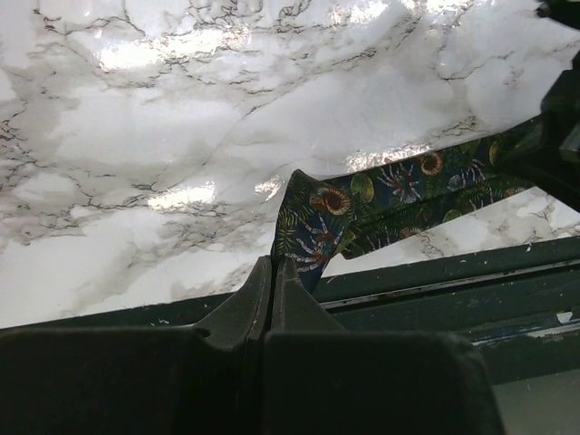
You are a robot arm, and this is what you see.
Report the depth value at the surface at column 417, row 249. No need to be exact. 31 centimeters.
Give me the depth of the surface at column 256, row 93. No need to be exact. 25 centimeters.
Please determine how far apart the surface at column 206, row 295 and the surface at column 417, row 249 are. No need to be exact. 19 centimeters.
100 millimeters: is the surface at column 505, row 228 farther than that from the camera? Yes.
